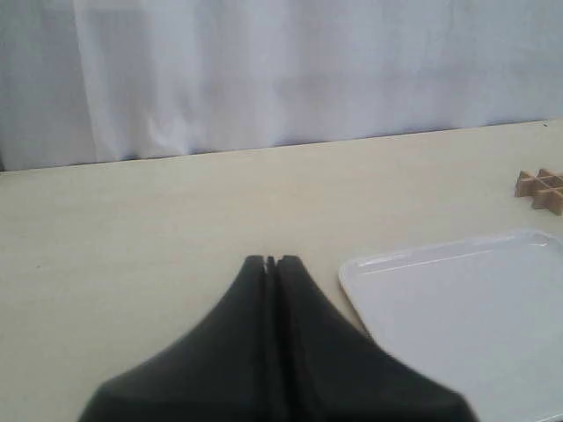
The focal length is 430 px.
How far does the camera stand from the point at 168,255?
0.468 meters

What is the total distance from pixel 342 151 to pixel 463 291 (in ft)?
1.102

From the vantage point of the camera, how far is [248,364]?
65mm

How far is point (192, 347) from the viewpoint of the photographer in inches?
2.75

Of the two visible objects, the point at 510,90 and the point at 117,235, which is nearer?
the point at 117,235

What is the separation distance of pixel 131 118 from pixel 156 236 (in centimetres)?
23.8

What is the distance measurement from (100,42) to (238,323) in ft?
1.991

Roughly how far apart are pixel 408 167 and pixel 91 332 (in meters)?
0.460

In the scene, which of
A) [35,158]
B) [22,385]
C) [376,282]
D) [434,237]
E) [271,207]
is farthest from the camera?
[35,158]

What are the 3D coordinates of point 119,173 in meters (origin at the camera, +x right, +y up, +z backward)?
(-0.236, 0.026, -0.640)

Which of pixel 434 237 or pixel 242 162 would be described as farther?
pixel 242 162

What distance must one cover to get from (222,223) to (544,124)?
599 mm

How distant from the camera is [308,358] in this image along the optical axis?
0.069 meters

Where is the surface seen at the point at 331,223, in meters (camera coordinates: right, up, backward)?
(0.060, -0.038, -0.507)

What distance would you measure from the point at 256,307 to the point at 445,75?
703 millimetres

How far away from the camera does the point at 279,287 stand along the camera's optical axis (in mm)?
103

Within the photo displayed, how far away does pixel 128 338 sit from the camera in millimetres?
368

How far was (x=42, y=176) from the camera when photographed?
0.643 metres

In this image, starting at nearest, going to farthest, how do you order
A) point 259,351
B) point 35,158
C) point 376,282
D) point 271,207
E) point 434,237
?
point 259,351
point 376,282
point 434,237
point 271,207
point 35,158

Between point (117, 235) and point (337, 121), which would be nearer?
point (117, 235)

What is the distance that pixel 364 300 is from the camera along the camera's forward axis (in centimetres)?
38.9

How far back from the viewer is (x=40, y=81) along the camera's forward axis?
60.4cm

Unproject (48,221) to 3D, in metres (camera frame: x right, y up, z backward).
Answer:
(-0.283, -0.037, -0.535)
